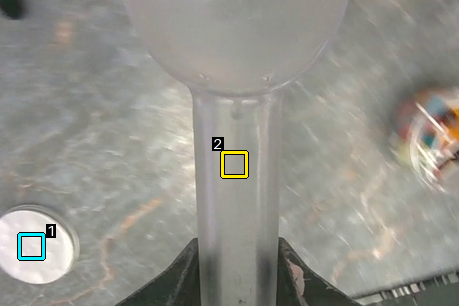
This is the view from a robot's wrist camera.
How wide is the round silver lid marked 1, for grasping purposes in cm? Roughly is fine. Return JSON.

{"result_cm": 8}

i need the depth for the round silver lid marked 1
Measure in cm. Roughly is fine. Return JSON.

{"result_cm": 37}

